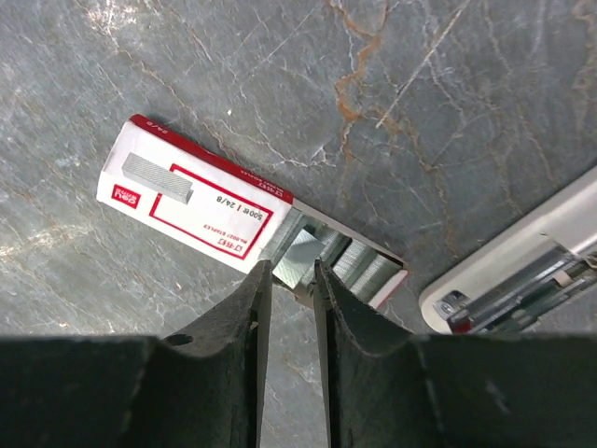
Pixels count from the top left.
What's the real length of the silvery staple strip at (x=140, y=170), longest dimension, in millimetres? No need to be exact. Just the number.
26
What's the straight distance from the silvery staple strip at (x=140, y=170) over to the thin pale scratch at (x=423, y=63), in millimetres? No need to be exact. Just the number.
110
